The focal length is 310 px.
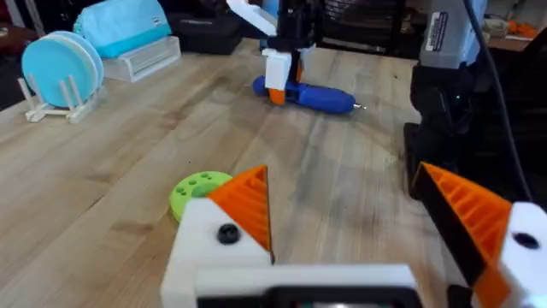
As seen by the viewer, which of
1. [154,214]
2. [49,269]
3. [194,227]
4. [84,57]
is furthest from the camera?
[84,57]

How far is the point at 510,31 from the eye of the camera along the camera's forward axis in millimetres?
1183

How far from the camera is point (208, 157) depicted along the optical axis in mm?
470

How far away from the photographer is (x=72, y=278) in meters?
0.305

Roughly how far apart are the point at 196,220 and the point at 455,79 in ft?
1.269

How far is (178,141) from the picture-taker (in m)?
0.500

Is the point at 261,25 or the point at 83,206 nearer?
the point at 83,206

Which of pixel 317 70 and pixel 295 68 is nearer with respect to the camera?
pixel 295 68

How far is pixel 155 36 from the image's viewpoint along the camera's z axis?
0.732 meters

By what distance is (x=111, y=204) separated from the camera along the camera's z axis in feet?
1.262

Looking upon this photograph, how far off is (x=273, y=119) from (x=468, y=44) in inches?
12.29

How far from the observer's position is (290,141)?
0.514m

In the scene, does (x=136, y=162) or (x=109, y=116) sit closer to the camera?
(x=136, y=162)

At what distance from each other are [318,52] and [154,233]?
28.08 inches

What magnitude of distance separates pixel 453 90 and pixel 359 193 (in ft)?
0.582

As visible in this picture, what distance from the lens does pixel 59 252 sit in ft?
1.073

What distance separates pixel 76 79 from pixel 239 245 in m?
0.550

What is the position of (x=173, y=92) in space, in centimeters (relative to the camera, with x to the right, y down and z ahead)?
(-20.1, -13.3, 64.3)

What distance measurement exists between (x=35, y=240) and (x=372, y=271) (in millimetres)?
378

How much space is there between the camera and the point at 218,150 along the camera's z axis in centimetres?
48.7

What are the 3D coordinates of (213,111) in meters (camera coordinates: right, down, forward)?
(-0.109, -0.086, 0.586)

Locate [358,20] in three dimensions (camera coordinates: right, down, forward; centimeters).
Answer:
(45.5, -70.9, 162.1)

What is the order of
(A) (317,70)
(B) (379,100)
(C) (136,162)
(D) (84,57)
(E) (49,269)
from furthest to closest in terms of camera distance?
(A) (317,70) > (B) (379,100) > (D) (84,57) > (C) (136,162) > (E) (49,269)
